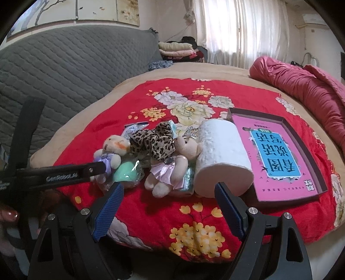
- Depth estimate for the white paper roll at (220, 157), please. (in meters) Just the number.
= 0.163
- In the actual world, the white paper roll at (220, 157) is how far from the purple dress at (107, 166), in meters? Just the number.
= 0.172
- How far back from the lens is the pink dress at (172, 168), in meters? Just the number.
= 0.185
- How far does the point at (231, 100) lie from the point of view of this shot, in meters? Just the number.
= 0.493
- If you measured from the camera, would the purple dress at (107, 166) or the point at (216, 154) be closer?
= point at (216, 154)
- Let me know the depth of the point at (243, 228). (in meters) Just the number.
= 0.060
